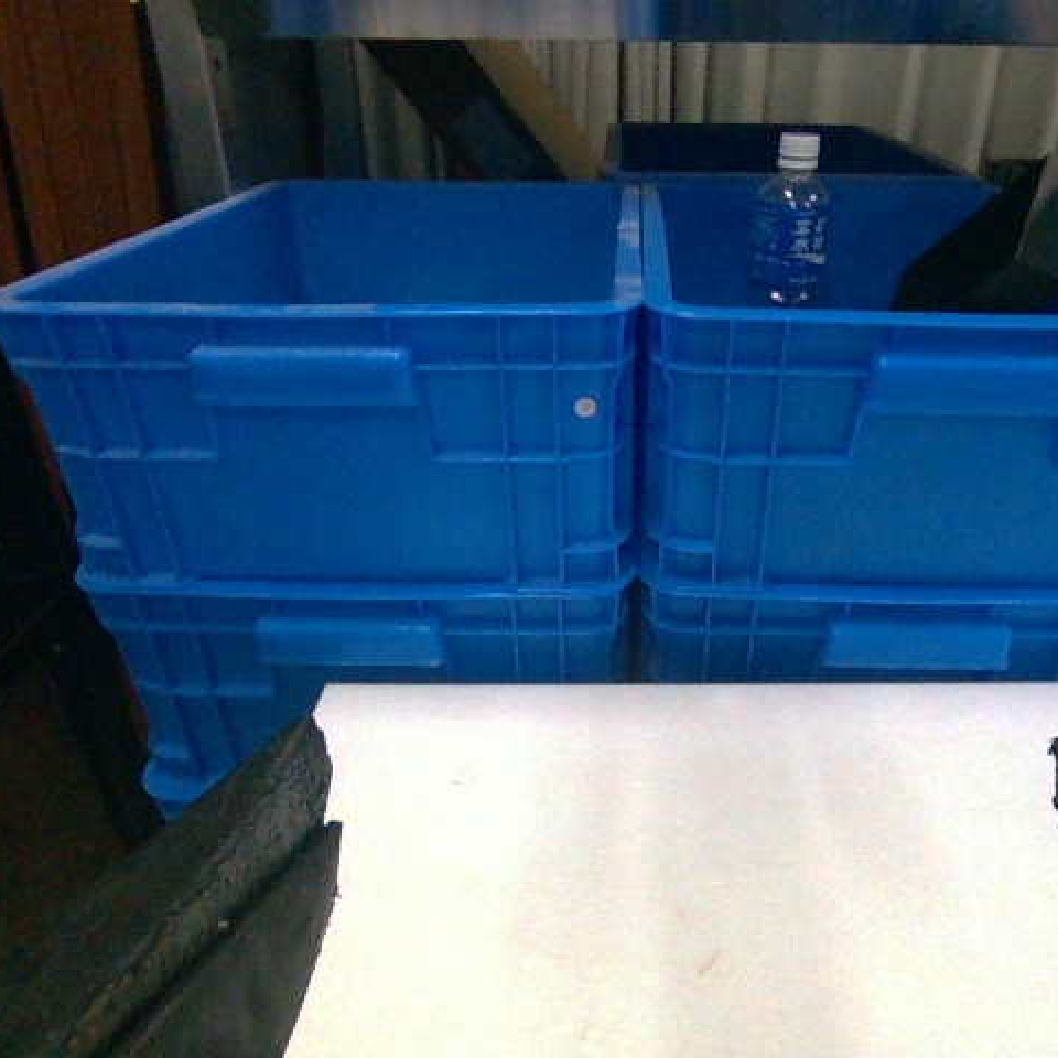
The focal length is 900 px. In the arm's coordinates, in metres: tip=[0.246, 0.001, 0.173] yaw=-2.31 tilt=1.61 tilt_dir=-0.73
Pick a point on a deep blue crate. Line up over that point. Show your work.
Deep blue crate: at (333, 380)
Spot straight below the gripper: below the image
Error right in the image ~ -0.142 m
Error up in the image ~ 0.319 m
Image right, in the arm's axes = (cos(yaw), sin(yaw)) = (cos(-2.31), sin(-2.31)) = (-0.674, -0.739)
Image up, in the arm's axes = (-sin(yaw), cos(yaw)) = (0.739, -0.674)
Move = error right * image right + error up * image up = -0.142 * (-0.674, -0.739) + 0.319 * (0.739, -0.674) = (0.331, -0.110) m
Goal = tip + move = (0.246, 0.001) + (0.331, -0.110) = (0.577, -0.109) m
Length of the move = sqrt(0.331**2 + (-0.110)**2) = 0.349 m
Lined up to begin with (within 0.02 m)? 0.349 >= 0.02, so no
